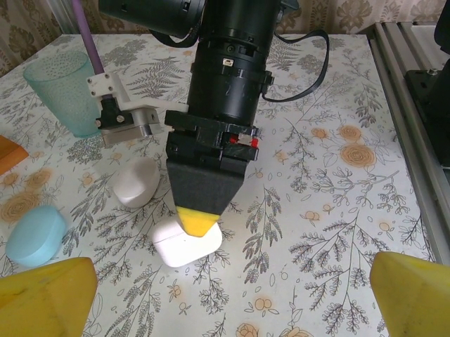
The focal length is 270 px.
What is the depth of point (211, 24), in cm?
18.7
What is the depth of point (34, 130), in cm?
41.3
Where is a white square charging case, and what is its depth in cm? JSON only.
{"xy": [185, 242], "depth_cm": 23.4}
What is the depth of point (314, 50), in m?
0.511
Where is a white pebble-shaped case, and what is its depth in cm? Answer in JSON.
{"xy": [138, 181], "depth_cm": 29.2}
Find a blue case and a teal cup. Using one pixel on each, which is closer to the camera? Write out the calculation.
Blue case: pixel (34, 236), depth ≈ 25.5 cm
Teal cup: pixel (63, 91), depth ≈ 32.1 cm
Comparison: 25.5 < 32.1
Answer: blue case
